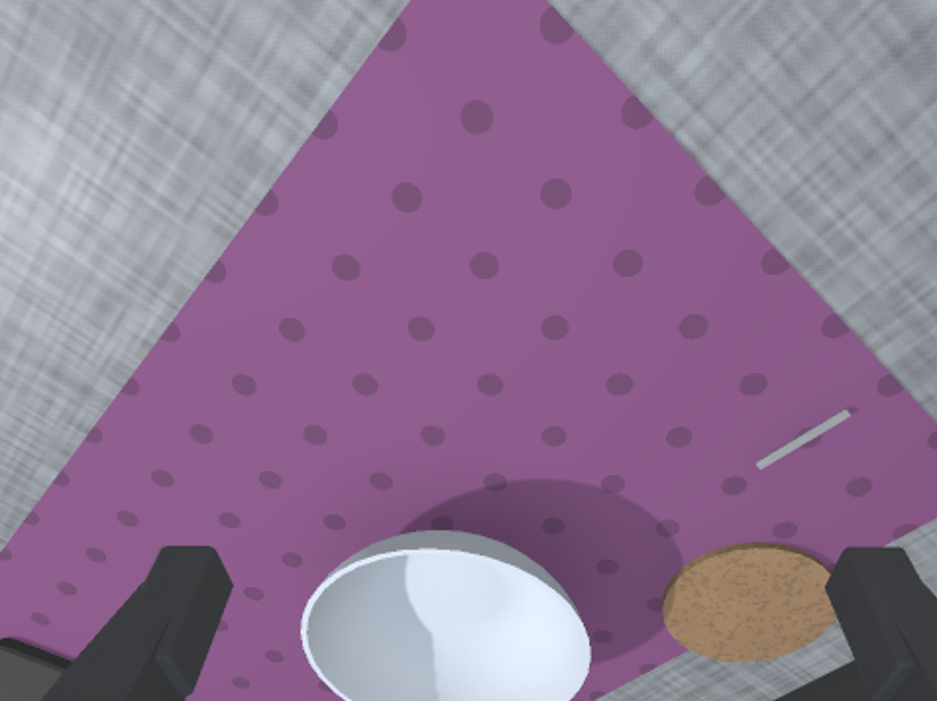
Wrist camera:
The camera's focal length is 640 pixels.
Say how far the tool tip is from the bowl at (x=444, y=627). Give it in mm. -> 287
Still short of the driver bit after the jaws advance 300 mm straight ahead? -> No
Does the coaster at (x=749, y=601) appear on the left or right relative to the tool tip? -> right
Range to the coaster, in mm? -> 343
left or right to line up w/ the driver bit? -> right
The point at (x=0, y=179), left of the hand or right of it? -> left
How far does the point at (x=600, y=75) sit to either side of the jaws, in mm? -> right by 28
